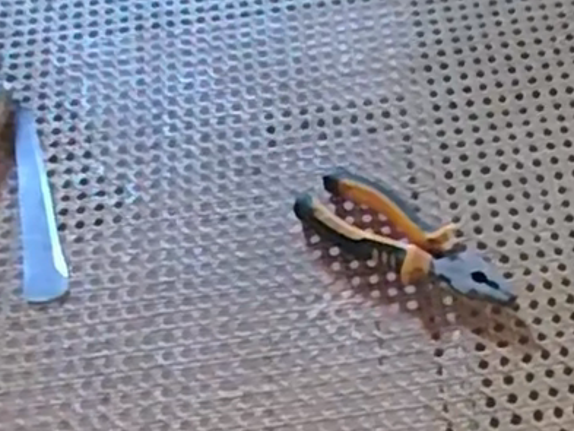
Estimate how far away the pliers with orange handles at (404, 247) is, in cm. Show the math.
Edge pixels: (301, 194), (513, 303)
Actual size ≈ 16.0 cm
Apparent size = √((513 - 301)² + (303 - 194)²) = 238 px
Focal length ≈ 930 px
Distance from the camera = focal length × actual size / apparent size = 930 × 16.0 / 238 = 62.5 cm
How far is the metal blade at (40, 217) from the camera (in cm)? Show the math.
Edge pixels: (28, 108), (39, 303)
Actual size ≈ 14.0 cm
Apparent size = √((39 - 28)² + (303 - 108)²) = 195 px
Distance from the camera = focal length × actual size / apparent size = 930 × 14.0 / 195 = 66.8 cm
